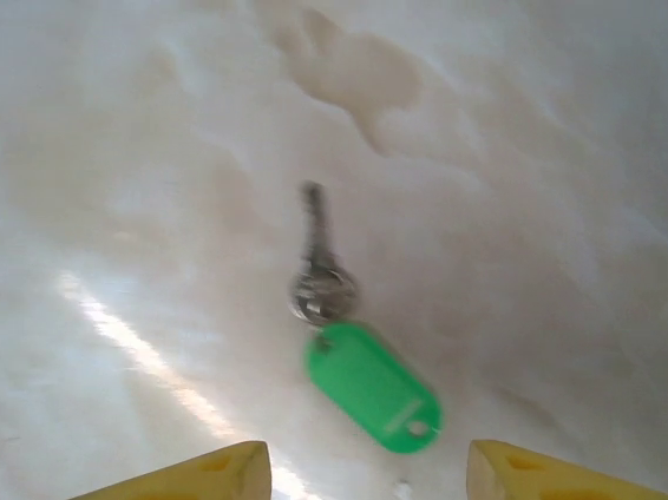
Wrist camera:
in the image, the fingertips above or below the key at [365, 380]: Below.
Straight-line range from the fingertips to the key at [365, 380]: 5 centimetres.
